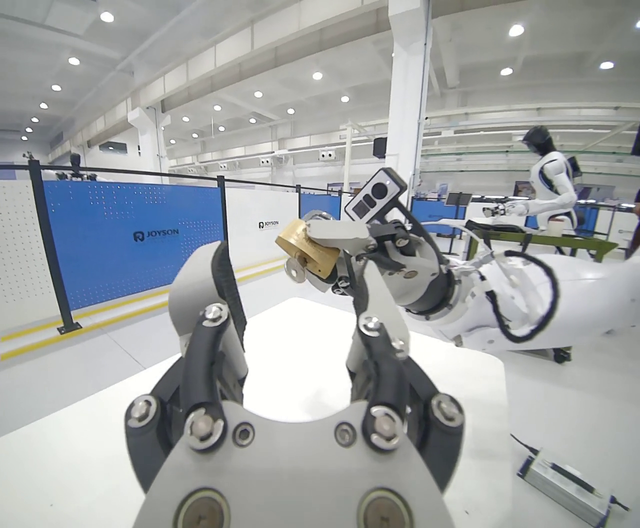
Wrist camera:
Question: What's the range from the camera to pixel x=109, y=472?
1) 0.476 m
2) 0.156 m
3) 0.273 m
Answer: 3) 0.273 m

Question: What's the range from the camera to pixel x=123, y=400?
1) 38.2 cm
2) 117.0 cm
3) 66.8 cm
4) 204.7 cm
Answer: 1) 38.2 cm

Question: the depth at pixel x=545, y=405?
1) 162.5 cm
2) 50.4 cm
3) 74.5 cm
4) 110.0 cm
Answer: 4) 110.0 cm

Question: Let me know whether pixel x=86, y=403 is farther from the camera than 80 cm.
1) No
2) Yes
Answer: 1) No

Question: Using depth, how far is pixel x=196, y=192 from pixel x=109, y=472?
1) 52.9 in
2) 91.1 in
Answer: 2) 91.1 in

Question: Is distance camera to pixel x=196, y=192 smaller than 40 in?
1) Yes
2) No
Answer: 2) No

